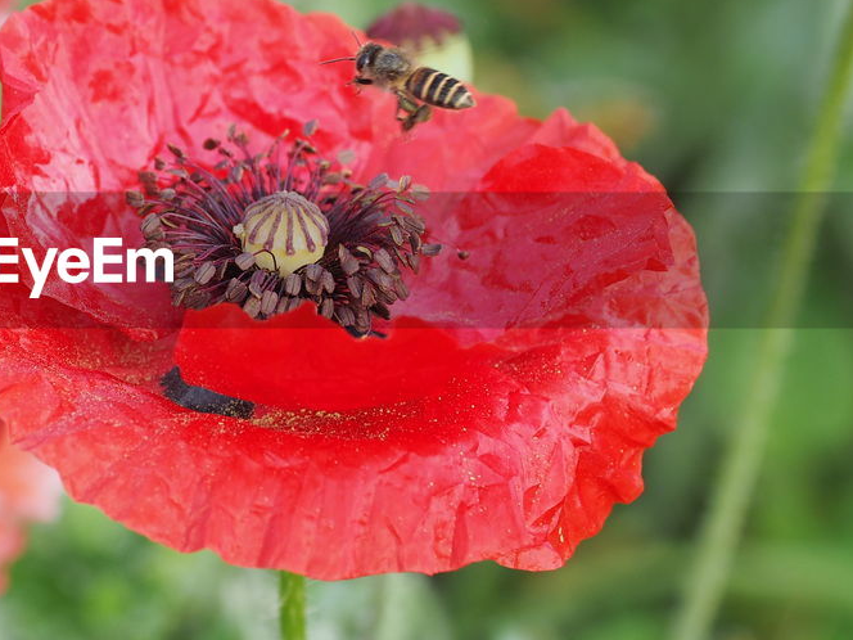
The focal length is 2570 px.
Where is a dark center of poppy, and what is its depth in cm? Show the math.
Pixel: (284, 230)
Endpoints: (130, 198), (436, 253)
Size in the image = sqrt((436 - 130)^2 + (253 - 198)^2) = 311 px
True size ≈ 3.1 cm
Depth = focal length * true size / size in the image = 2570 * 3.1 / 311 = 25.6 cm
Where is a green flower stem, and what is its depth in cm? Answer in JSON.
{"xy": [743, 440], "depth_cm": 32.5}
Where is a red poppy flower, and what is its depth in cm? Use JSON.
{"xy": [303, 294], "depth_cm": 25.6}
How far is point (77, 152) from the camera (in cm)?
25.3
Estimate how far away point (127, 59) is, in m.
0.257
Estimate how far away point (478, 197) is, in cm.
26.1
